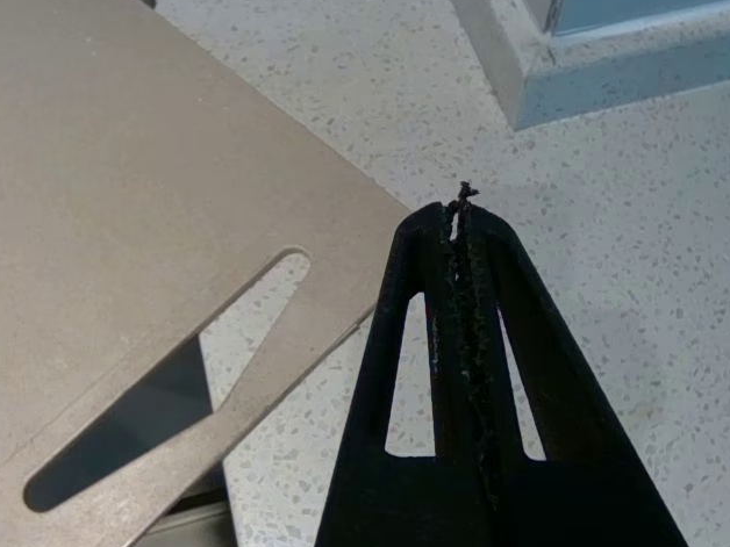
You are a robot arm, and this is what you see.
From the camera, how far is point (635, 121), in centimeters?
37 cm
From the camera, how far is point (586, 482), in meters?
0.08 m
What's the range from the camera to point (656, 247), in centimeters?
34 cm
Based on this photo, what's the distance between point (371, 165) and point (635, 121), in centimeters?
13 cm
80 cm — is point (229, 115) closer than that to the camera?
Yes
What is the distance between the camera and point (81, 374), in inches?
12 in
